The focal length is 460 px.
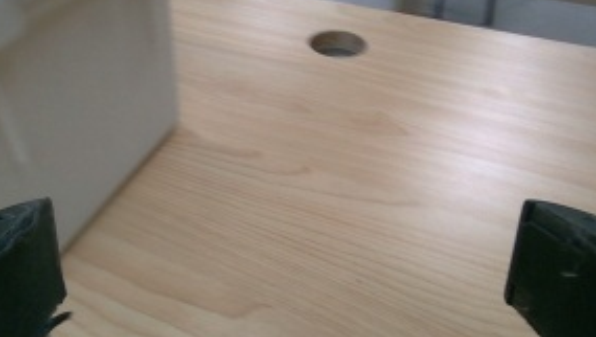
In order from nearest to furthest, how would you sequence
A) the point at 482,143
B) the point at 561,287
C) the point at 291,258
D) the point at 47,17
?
the point at 561,287 → the point at 47,17 → the point at 291,258 → the point at 482,143

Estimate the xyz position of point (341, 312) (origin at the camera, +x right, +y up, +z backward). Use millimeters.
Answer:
(19, -65, -206)

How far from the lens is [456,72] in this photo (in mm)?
371

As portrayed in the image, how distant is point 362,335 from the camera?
0.649 ft

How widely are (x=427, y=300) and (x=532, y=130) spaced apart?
0.164 meters

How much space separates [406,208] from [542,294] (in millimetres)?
177

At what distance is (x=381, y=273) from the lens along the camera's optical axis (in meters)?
0.224

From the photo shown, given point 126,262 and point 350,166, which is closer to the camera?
point 126,262

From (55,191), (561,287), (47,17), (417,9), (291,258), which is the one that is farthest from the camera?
(417,9)

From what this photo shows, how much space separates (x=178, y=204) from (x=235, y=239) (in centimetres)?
4.1

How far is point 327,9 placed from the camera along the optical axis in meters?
0.451

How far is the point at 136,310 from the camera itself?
197mm

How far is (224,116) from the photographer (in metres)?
0.312

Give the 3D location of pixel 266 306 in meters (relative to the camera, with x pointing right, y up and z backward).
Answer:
(-0.015, -0.063, -0.205)

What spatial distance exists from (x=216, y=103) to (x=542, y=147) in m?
0.215

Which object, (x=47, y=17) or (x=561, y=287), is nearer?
(x=561, y=287)

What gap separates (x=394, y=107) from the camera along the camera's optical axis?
33.1cm

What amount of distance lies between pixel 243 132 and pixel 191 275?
0.115 metres

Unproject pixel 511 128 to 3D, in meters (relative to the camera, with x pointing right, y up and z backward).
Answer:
(0.140, 0.026, -0.319)

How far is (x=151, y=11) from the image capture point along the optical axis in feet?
0.768

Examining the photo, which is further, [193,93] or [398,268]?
[193,93]

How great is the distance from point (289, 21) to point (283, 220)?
0.245 m

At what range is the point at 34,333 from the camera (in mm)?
71
